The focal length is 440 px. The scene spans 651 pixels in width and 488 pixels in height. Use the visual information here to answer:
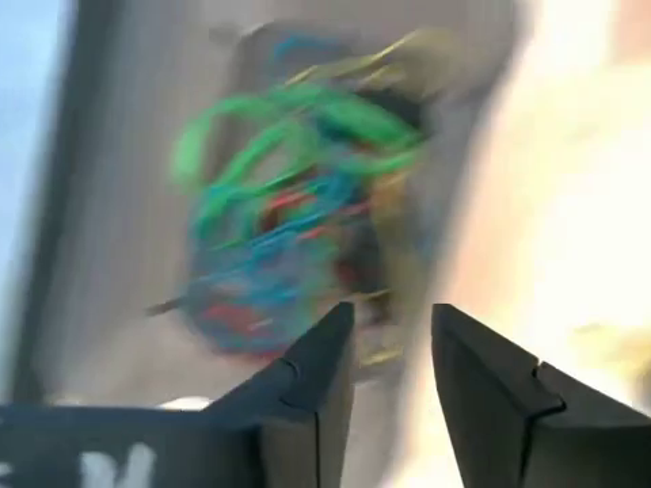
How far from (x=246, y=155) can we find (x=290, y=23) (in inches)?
2.81

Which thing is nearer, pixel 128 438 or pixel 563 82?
pixel 128 438

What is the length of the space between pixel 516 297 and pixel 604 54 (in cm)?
12.6

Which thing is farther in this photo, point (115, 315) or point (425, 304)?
point (115, 315)

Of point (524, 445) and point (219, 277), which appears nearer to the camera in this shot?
point (524, 445)

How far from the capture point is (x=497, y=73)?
21.6 cm

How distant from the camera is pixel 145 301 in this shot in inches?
9.75

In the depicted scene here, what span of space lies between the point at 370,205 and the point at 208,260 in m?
0.092

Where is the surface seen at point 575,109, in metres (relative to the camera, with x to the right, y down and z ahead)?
(0.123, -0.067, 0.211)

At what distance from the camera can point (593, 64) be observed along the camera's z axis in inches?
8.21

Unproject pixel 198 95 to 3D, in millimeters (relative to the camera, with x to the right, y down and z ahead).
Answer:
(-67, -79, 236)

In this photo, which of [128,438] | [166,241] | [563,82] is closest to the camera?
[128,438]

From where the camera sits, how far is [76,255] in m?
0.252

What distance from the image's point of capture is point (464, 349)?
0.270 feet

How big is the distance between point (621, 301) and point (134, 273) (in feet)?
0.840

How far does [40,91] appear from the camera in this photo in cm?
25.2

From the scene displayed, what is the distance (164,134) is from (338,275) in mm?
121

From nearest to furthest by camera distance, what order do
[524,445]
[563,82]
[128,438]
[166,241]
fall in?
1. [128,438]
2. [524,445]
3. [563,82]
4. [166,241]

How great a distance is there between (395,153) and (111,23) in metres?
0.168

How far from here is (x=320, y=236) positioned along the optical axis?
0.752 ft

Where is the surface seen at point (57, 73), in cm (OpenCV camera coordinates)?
(-14.9, -9.5, 25.0)

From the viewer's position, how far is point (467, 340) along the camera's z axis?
0.083 meters

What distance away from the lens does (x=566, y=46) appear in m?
0.210
